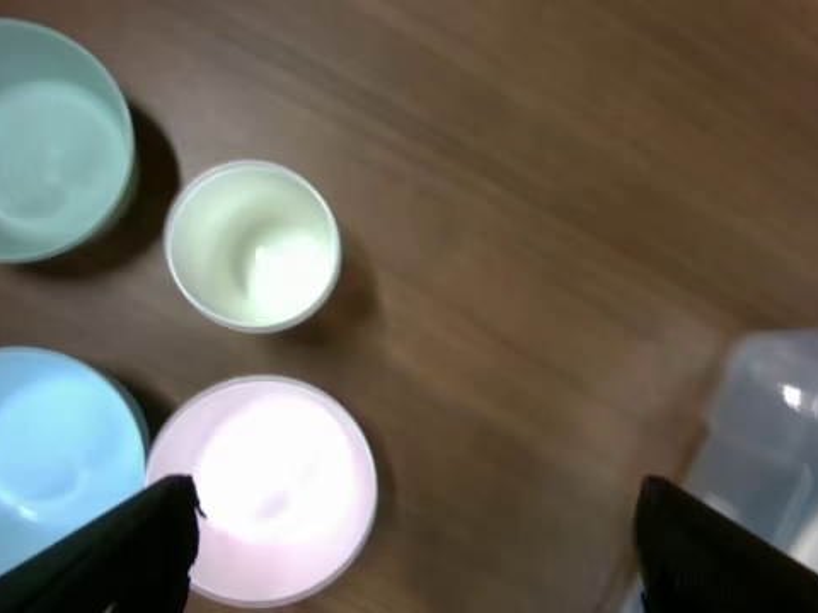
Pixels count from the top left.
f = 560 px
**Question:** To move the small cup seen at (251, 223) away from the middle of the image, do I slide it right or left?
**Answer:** left

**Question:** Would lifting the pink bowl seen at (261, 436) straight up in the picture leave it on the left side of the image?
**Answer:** yes

